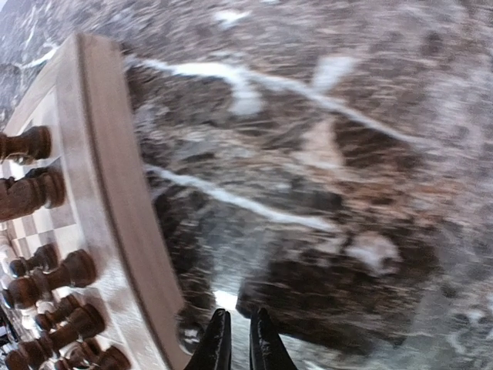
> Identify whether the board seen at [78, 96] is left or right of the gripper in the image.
left
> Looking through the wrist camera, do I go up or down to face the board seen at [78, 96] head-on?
up
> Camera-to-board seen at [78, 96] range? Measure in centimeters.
roughly 8.9 cm
